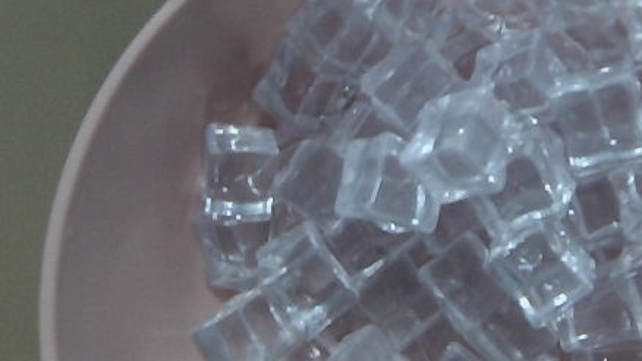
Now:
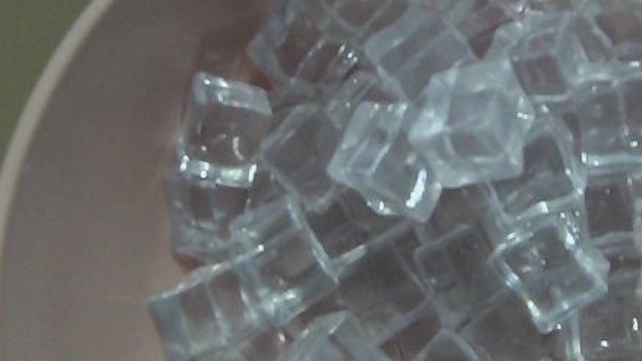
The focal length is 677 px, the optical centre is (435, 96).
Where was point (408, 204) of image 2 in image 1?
[413, 222]
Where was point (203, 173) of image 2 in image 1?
[227, 212]
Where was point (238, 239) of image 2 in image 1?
[265, 266]
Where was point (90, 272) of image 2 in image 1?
[133, 315]
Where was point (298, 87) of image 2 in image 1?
[303, 122]
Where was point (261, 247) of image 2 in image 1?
[285, 268]
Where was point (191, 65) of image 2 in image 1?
[203, 117]
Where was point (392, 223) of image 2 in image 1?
[403, 238]
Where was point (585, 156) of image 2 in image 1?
[572, 159]
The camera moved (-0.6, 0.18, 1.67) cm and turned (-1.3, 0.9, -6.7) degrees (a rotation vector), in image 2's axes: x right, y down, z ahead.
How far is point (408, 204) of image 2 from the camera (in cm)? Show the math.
In image 1: (413, 222)
Lens distortion: small
Without the rotation = (413, 222) rotated by (1.3, -0.9, 6.7) degrees = (389, 202)
Parallax in x = 389 - 408 = -19 px
Pixels from centre = 389 - 435 = -46 px
Depth = (focal length * move right - pixels from centre * move ahead) / parallax = (677 * (-0.6) - (-46) * 1.67) / (-19) = (-406.2 - (-76.82)) / (-19) = -329.38 / (-19) = 17.3 cm
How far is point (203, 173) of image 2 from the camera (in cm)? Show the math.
In image 1: (227, 212)
Lens distortion: small
Without the rotation = (227, 212) rotated by (1.3, -0.9, 6.7) degrees = (205, 171)
Parallax in x = 205 - 203 = 2 px, too small to triangulate
Depth: about 17.9 cm
